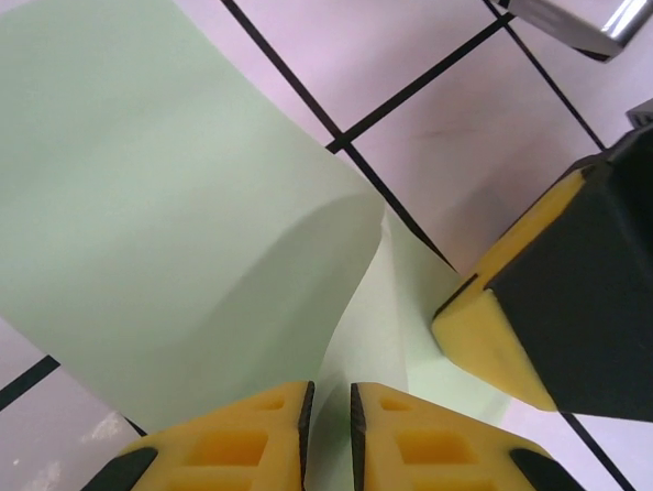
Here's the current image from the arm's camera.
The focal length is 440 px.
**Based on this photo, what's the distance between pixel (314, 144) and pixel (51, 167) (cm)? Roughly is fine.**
8

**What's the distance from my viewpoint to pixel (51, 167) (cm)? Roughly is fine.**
12

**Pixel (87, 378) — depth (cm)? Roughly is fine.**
11

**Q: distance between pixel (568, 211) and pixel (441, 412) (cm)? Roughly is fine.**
5

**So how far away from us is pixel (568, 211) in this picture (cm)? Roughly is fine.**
9

